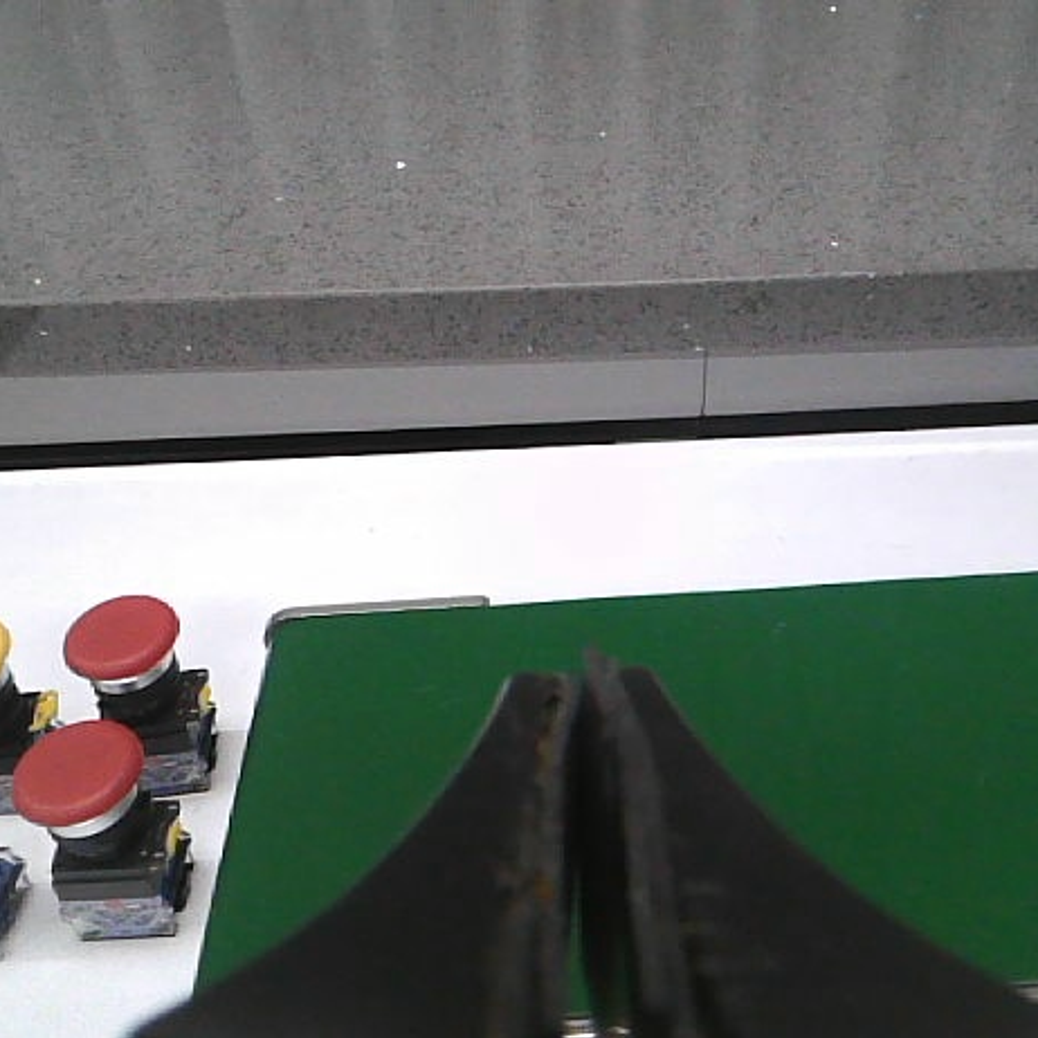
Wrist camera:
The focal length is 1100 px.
The true width of the red button near (124, 634) is 1.5 inches.
Looking through the camera, the red button near (124, 634) is about 15.1 inches away.
From the viewpoint of this photo, the green conveyor belt is 13.3 inches away.
